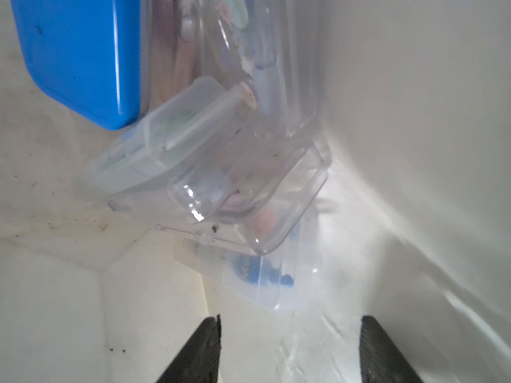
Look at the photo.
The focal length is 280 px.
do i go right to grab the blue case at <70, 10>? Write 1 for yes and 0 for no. 0
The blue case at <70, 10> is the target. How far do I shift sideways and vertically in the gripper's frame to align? left by 76 millimeters, up by 88 millimeters
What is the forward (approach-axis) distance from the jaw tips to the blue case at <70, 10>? 44 millimeters
